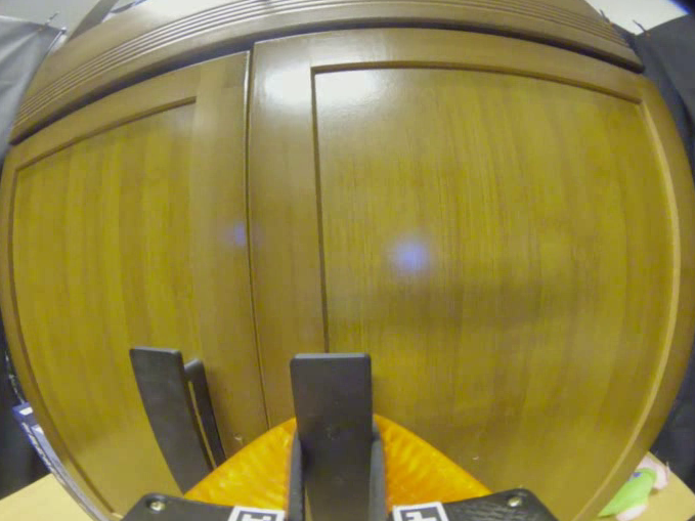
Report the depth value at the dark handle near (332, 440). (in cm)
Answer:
10.4 centimeters
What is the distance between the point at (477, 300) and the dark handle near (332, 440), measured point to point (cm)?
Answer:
9.0 centimeters
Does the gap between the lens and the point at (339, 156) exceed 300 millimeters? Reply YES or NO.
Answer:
NO
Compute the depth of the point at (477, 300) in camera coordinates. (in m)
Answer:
0.136 meters
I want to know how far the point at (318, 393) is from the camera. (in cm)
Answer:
10.8 centimeters
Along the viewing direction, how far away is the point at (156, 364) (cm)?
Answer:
11.0 centimeters
